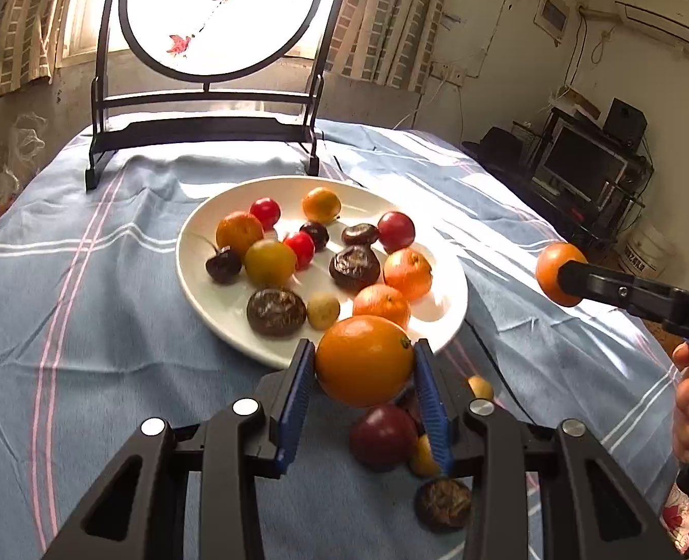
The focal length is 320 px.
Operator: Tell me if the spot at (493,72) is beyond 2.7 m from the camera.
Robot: no
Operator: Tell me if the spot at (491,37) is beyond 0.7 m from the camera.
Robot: yes
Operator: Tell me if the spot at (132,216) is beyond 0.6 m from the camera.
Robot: no
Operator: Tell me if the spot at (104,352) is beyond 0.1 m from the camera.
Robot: yes
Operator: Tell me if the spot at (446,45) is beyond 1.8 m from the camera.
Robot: no
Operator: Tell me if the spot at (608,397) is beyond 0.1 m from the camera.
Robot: yes
